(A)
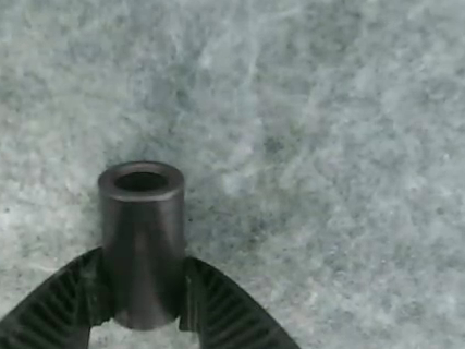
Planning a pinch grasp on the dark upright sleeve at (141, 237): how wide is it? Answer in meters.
approx. 0.019 metres
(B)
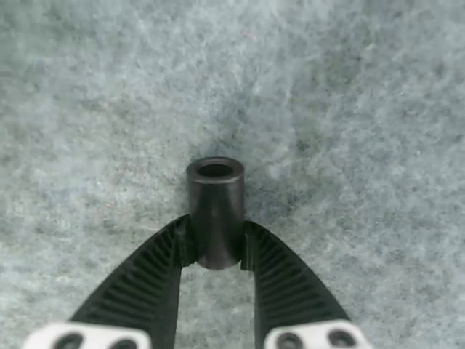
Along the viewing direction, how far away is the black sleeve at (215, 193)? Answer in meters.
approx. 0.102 metres
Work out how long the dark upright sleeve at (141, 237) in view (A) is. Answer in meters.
approx. 0.039 metres
